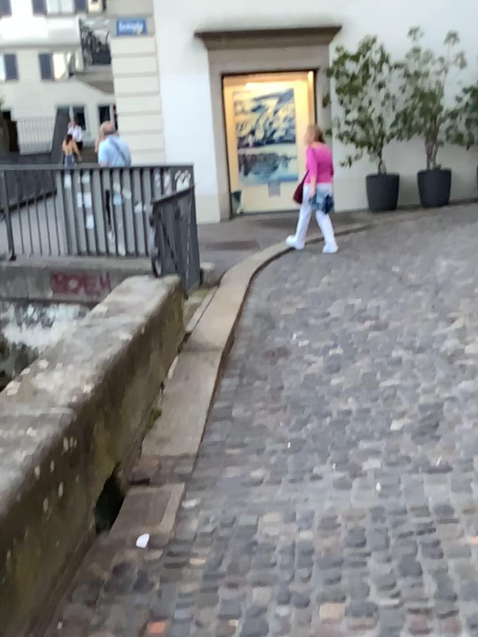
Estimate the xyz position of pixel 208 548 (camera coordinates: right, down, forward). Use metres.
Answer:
(-0.12, 0.93, 3.53)

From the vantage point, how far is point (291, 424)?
4.95m

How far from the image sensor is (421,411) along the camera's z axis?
4914mm

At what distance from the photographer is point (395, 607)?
9.53ft

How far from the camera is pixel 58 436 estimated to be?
130 inches

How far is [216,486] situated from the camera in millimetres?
4181

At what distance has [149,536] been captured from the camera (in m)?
3.71

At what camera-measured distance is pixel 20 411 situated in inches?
139

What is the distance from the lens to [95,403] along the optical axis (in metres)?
3.97

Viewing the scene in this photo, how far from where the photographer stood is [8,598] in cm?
262
